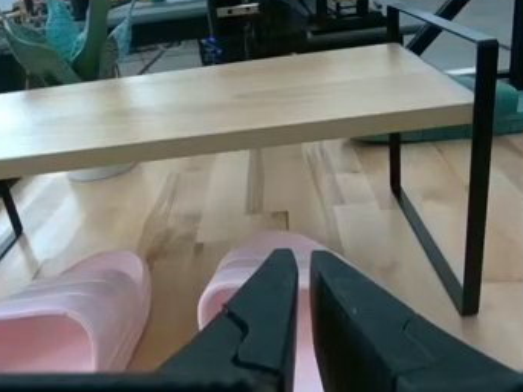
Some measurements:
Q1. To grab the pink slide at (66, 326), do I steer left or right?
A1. left

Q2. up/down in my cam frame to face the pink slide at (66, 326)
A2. down

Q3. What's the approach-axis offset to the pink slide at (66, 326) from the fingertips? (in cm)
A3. 20.4 cm

